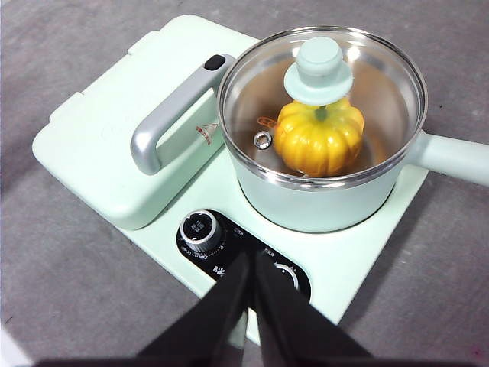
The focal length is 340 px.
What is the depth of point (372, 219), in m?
0.303
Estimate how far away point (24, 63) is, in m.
0.585
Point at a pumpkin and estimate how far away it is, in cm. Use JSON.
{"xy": [316, 139], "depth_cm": 29.4}
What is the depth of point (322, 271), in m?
0.287
